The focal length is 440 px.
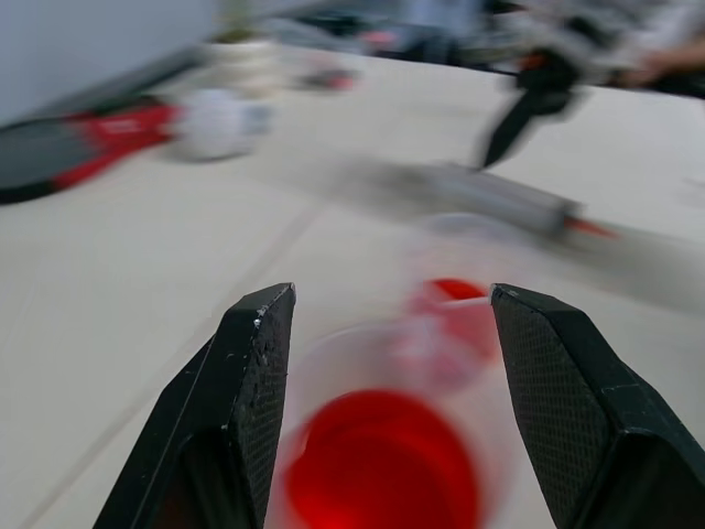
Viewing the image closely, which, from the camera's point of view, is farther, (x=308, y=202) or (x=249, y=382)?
(x=308, y=202)

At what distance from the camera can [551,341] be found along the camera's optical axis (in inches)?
2.86

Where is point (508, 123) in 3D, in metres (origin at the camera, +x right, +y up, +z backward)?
(0.130, 0.118, -0.356)

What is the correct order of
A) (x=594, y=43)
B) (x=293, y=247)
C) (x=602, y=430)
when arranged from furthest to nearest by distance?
(x=293, y=247)
(x=594, y=43)
(x=602, y=430)

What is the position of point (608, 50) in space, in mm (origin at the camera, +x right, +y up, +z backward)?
(180, 152, -299)

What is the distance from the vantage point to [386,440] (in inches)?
8.39

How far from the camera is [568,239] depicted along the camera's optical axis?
1.242 ft

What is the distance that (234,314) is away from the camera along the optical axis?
7.6cm

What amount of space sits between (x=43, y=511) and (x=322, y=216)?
0.970 feet

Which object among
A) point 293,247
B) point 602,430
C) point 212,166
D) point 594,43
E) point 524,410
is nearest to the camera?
point 602,430

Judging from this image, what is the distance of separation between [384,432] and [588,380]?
0.166 meters

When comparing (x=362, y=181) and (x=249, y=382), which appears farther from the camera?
(x=362, y=181)

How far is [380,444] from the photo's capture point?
212 mm

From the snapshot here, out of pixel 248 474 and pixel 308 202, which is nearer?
pixel 248 474

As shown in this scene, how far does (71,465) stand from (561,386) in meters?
0.277

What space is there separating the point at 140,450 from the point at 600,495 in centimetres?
6.5

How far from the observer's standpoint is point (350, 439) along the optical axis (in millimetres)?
211

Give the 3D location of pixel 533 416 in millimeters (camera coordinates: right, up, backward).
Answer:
(34, -27, -79)

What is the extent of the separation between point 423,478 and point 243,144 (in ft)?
1.346

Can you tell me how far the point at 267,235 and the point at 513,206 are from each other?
0.232m

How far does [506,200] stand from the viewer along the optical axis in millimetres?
413

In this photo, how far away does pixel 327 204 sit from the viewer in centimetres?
43.5

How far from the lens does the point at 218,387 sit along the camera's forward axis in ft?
0.205
